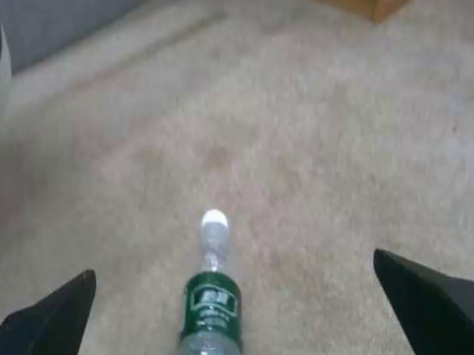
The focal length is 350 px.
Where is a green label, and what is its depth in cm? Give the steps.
Position in the image: (212, 293)
Opposite edges: (185, 306), (240, 312)
Apparent size = √((240 - 185)² + (312 - 306)²) = 55 px
True size ≈ 5.0 cm
Depth = focal length × true size / apparent size = 350 × 5.0 / 55 = 31.8 cm
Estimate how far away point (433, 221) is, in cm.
44.5
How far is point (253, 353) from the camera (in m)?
0.347
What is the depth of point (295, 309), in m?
0.375
